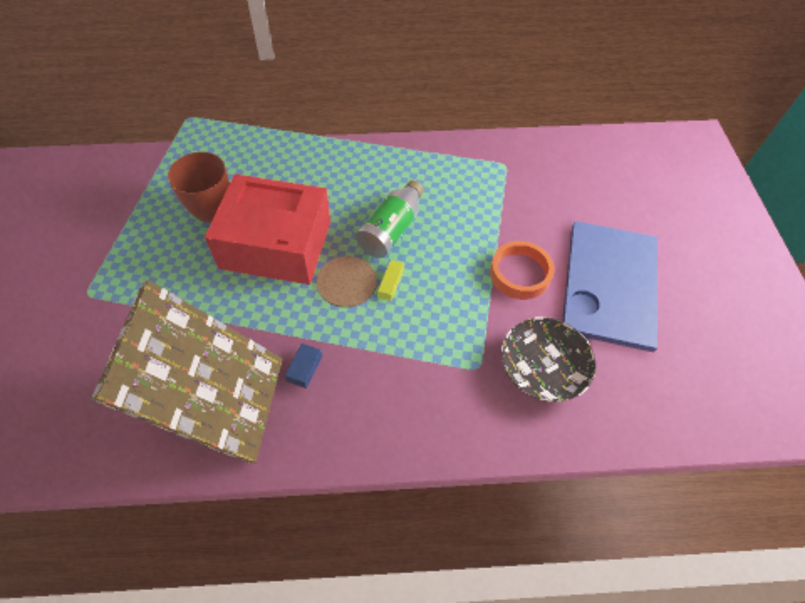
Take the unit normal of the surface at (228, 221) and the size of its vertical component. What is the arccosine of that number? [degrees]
About 0 degrees
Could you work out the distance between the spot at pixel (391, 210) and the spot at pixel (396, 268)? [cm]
About 9.1 cm
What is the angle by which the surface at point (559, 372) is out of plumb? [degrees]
About 90 degrees
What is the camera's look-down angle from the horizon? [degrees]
About 58 degrees
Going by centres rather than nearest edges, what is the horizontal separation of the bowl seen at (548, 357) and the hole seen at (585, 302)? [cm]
About 12.3 cm
